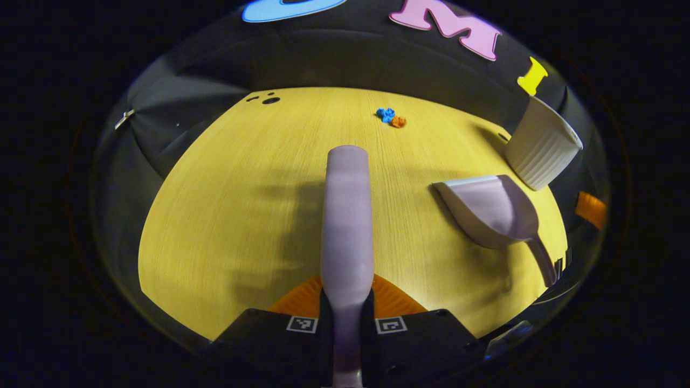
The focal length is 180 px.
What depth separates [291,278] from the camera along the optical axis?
0.530 feet

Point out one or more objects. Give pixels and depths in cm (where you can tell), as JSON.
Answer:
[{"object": "dustpan", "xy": [487, 210]}, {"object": "tabletop", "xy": [226, 205], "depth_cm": 20.5}, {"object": "broom", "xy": [346, 216], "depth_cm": 11.7}, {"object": "garbage bin", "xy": [540, 147]}]

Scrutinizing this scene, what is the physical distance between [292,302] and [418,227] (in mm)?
176

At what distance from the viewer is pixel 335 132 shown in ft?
1.003

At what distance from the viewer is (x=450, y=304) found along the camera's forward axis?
0.471 feet

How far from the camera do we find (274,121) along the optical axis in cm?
32.8

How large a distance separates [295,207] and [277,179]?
0.200ft

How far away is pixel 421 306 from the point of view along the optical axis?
0.078 meters

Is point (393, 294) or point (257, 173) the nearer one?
point (393, 294)

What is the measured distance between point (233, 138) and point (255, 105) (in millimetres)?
186

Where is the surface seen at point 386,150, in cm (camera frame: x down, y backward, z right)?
(-9.3, -28.7, 7.2)

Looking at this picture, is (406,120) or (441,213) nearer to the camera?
(441,213)

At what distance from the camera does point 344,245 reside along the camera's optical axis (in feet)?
0.355

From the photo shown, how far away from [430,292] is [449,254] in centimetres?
6.3

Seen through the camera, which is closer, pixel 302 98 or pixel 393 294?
pixel 393 294

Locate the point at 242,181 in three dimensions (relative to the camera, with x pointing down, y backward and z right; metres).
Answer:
(-0.026, -0.229, -0.157)

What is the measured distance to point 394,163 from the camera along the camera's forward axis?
10.58 inches

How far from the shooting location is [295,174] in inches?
9.52
